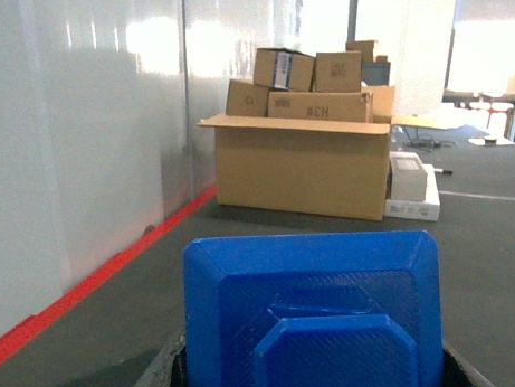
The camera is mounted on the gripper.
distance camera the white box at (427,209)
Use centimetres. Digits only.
121.0
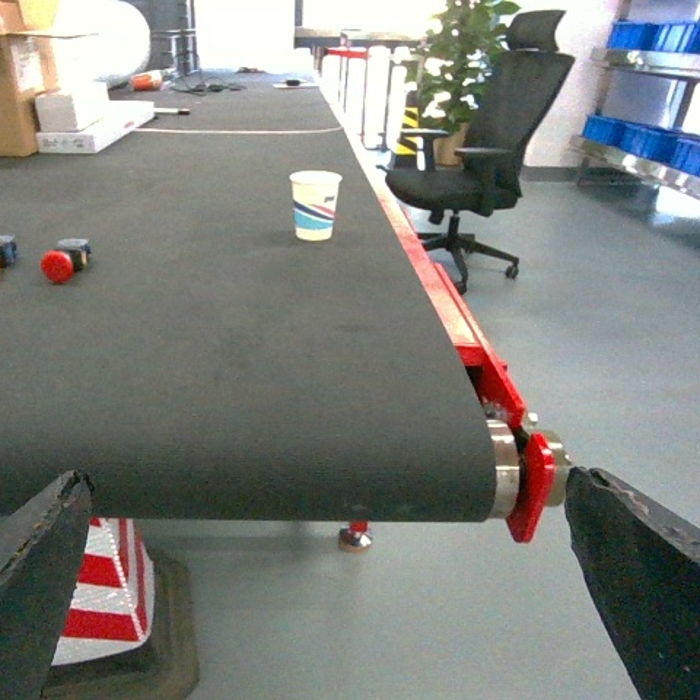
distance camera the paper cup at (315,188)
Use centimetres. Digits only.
84.1
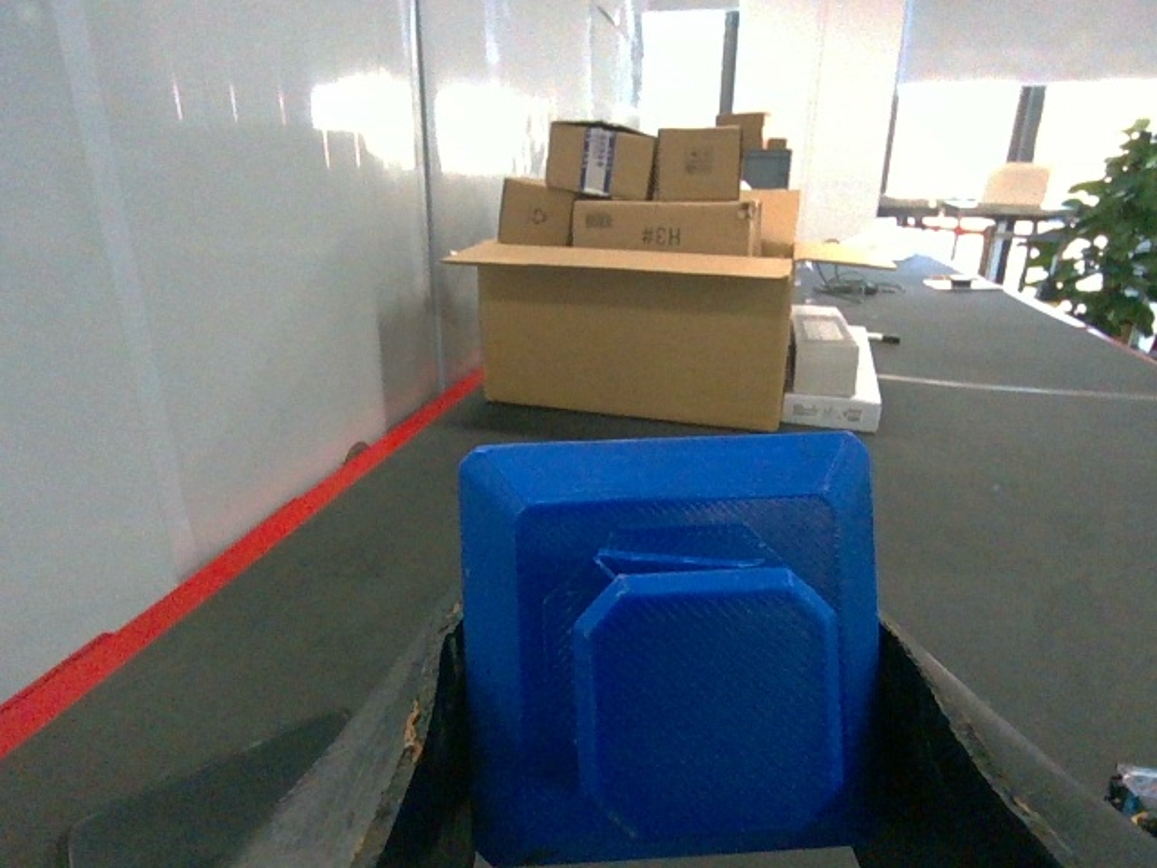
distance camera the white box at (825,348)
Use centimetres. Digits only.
108.5
